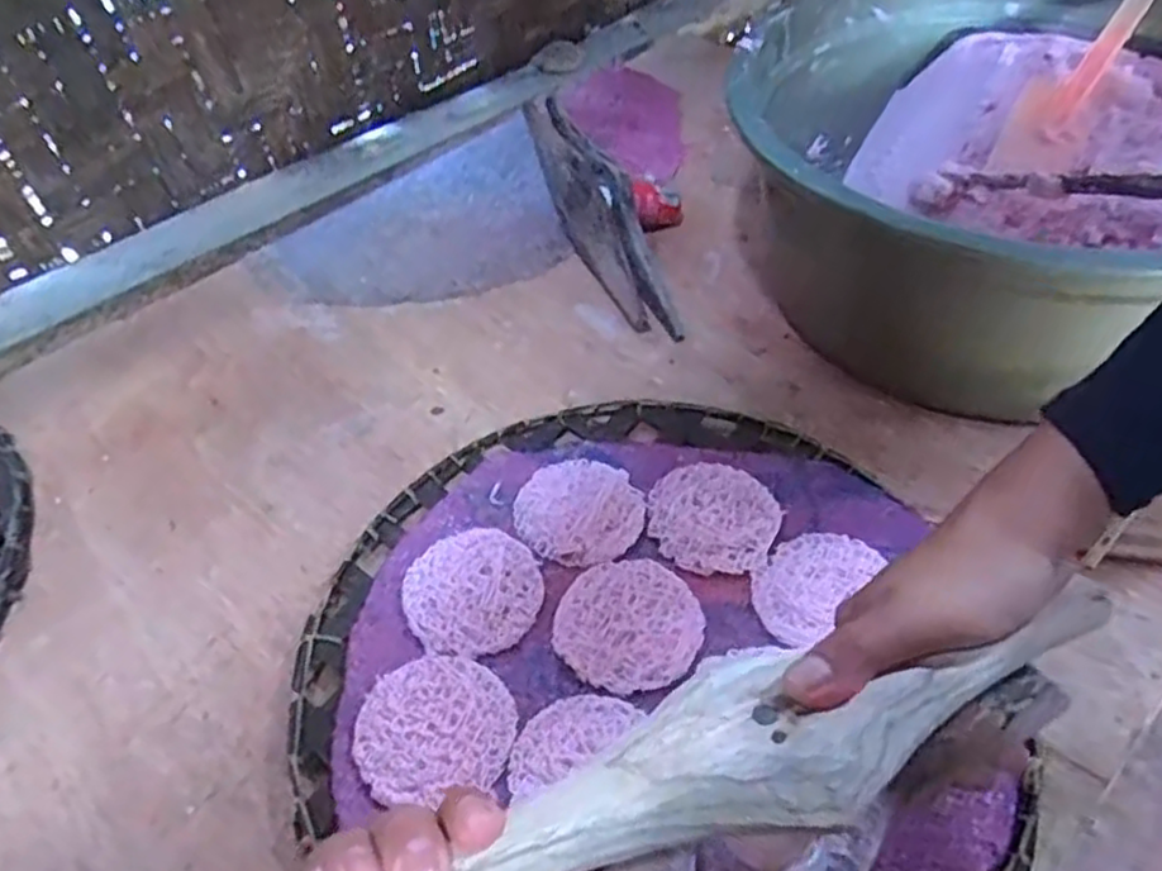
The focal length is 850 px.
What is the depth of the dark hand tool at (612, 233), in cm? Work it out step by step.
Edges: (554, 96), (639, 332)
Actual size parallel to the image plane ~ 21.5 cm
Size in the image = sqrt((639 - 554)**2 + (332 - 96)**2) = 251 px
Depth = focal length * actual size / size in the image = 850 * 21.5 / 251 = 72.8 cm
